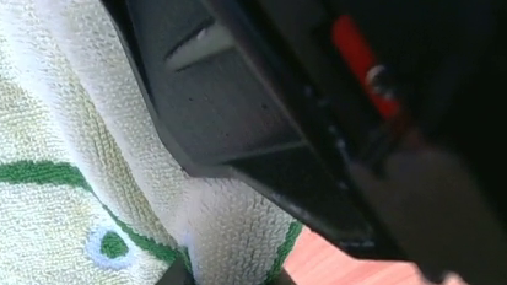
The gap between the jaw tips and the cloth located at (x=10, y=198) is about 6.9 cm.
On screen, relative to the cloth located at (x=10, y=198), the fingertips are lower.
